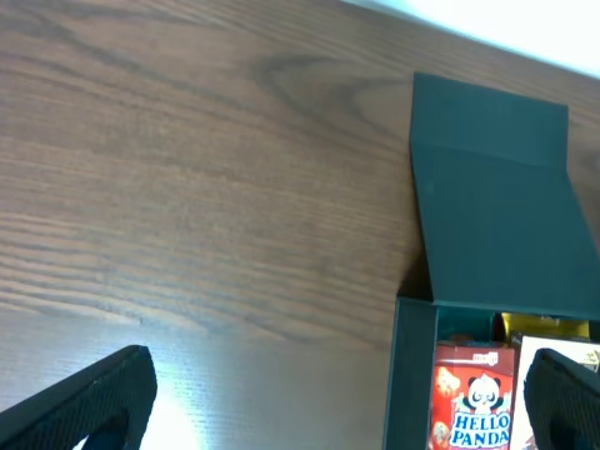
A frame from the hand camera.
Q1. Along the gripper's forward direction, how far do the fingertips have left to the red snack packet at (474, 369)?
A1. 0.176 metres

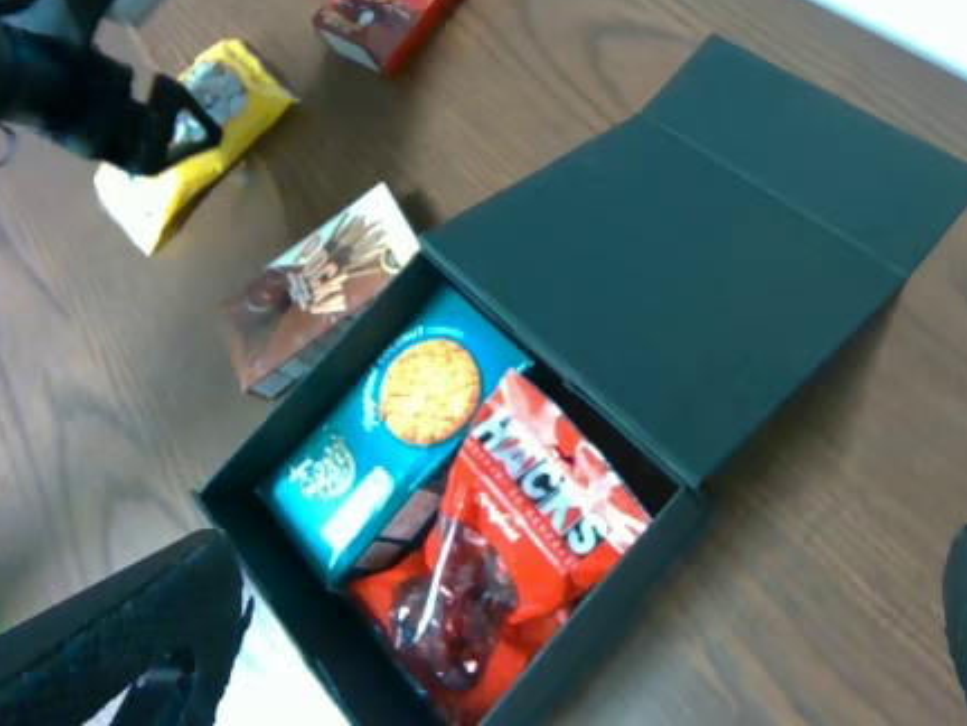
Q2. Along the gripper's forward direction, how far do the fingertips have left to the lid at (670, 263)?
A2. 0.301 metres

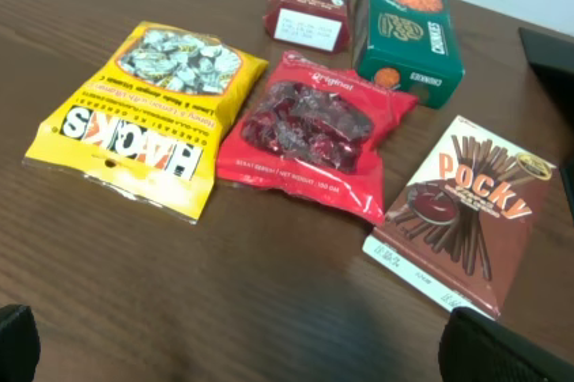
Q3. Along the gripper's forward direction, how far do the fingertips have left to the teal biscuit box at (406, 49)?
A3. 0.287 metres

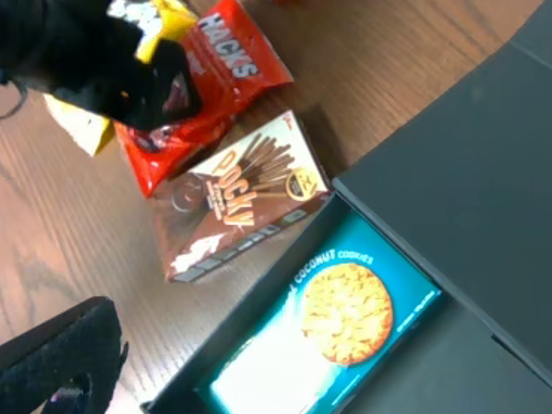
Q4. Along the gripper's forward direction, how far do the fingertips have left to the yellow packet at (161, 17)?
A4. 0.398 metres

